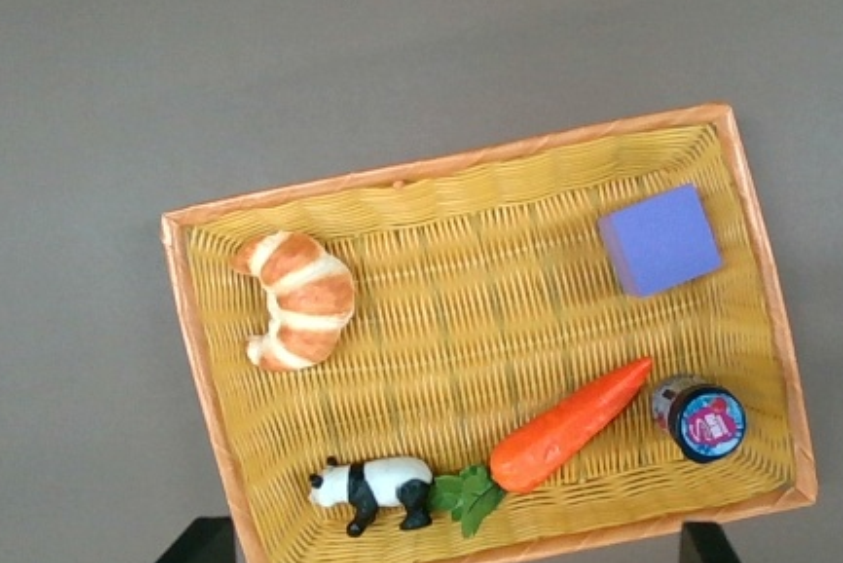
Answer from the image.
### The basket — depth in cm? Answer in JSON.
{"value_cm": 57}

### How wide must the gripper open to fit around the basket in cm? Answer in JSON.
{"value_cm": 28}

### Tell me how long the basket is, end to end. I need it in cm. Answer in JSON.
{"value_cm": 40}

